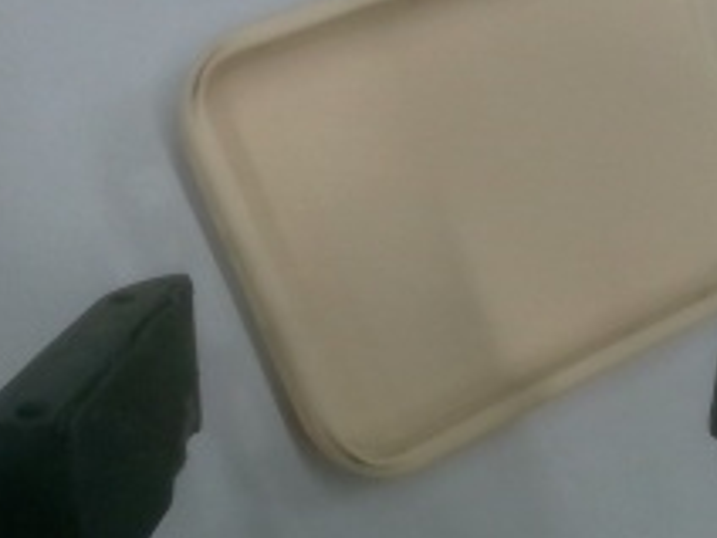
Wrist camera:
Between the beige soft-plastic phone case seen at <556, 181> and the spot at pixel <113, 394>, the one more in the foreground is the spot at pixel <113, 394>.
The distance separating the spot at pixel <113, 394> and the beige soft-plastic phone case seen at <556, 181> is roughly 10.4 cm.
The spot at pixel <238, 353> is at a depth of 13.3 cm.
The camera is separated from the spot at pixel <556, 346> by 14.7 cm.
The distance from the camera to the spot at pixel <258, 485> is 13.2 cm.
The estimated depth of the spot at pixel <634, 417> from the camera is 14.9 cm.
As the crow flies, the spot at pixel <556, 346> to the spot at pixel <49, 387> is 10.4 cm.
